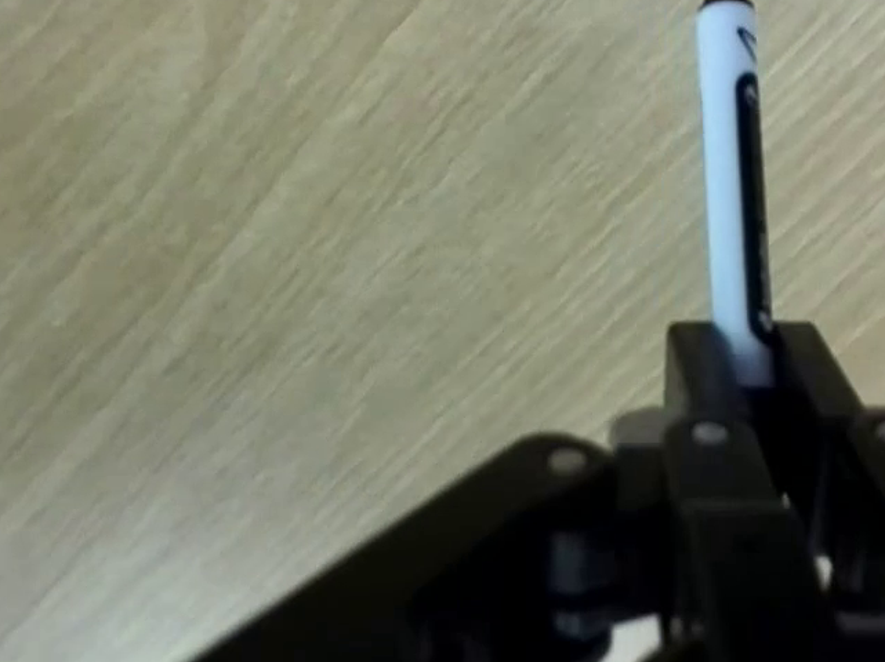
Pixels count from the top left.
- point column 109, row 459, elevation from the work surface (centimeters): 0.0
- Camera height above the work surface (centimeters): 24.2
